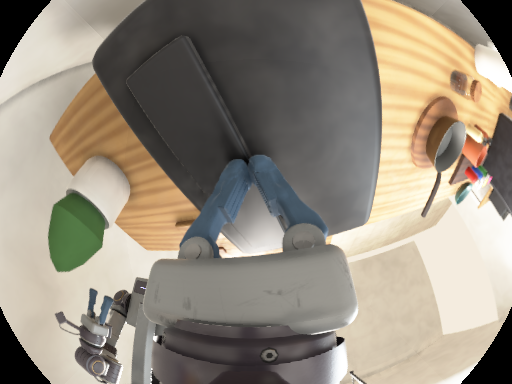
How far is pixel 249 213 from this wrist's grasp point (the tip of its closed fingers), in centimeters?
5.2

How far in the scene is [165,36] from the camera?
0.211 ft

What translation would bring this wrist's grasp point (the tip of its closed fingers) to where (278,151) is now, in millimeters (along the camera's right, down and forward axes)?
(22, -15, 9)

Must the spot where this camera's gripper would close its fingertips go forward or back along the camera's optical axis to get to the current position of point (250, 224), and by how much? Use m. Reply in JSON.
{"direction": "forward", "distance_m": 0.049}

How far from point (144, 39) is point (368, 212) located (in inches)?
11.56

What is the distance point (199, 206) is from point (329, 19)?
203mm

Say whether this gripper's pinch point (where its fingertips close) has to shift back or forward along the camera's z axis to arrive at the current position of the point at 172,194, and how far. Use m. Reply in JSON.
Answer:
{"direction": "forward", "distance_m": 0.309}

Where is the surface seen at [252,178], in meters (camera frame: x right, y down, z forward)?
(-0.002, -0.009, 0.114)

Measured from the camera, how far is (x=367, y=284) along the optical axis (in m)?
2.81

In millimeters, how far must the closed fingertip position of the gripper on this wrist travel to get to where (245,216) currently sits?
57

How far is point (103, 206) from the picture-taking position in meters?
0.29

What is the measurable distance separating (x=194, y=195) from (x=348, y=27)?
19.6cm

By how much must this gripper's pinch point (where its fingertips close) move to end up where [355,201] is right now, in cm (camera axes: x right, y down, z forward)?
(12.1, 2.8, 5.3)

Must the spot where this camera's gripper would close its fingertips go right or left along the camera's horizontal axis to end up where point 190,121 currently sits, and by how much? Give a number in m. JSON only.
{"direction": "left", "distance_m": 0.037}

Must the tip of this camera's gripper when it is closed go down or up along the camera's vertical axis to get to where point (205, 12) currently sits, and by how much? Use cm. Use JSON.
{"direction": "up", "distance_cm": 9.1}

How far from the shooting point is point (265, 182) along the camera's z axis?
95 millimetres

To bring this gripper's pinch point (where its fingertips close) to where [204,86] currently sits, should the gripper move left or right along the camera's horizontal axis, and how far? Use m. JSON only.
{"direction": "left", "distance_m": 0.025}

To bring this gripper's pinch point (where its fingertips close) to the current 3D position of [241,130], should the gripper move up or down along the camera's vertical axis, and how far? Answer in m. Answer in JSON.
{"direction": "up", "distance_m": 0.028}

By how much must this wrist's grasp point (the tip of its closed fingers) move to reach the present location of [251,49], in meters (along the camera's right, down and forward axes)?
(0.001, -0.070, -0.044)

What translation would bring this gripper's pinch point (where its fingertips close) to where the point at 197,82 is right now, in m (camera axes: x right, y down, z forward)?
(-0.029, -0.045, -0.044)
